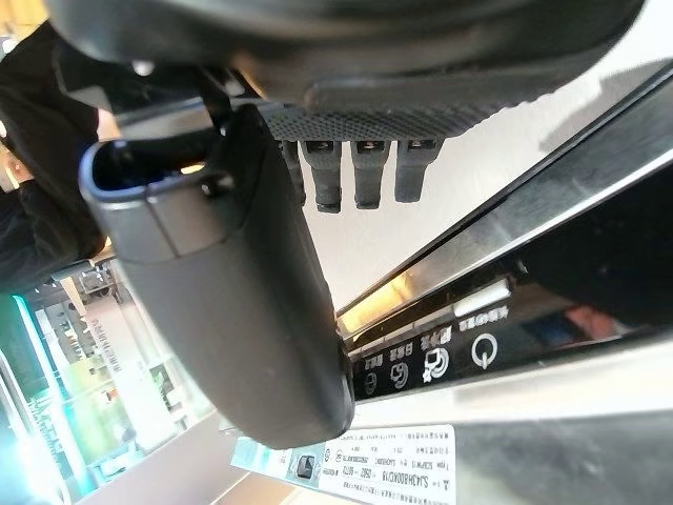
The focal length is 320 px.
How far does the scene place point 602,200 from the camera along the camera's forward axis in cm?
8.4

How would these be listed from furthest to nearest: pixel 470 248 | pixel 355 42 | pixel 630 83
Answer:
1. pixel 470 248
2. pixel 630 83
3. pixel 355 42

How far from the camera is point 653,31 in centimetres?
7.2

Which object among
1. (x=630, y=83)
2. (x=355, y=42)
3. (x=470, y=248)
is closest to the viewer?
(x=355, y=42)

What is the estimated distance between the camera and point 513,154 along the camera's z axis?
104 mm

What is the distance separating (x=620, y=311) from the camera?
0.083 metres

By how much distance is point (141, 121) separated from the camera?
0.051 m

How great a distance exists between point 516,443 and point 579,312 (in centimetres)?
4.7

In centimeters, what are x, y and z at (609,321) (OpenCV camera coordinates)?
(7.2, 1.6, 8.6)

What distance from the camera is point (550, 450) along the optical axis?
95 millimetres

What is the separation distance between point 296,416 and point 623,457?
83 mm

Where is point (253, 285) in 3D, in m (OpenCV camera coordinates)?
(-0.015, 0.004, 0.057)

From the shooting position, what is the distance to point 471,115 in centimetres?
6.9

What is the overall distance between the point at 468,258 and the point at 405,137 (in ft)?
0.195

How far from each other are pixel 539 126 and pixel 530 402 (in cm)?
8.5

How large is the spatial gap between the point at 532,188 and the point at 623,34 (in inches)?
2.33

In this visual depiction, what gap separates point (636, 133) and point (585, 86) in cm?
1.8

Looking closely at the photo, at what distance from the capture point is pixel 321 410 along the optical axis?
0.082m

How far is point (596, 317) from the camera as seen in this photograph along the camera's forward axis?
88 mm

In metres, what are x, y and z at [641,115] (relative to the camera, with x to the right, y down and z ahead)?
(0.074, -0.036, 0.078)

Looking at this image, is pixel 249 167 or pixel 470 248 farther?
pixel 470 248

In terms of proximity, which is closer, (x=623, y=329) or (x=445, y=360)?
(x=623, y=329)

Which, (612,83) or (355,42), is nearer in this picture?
(355,42)
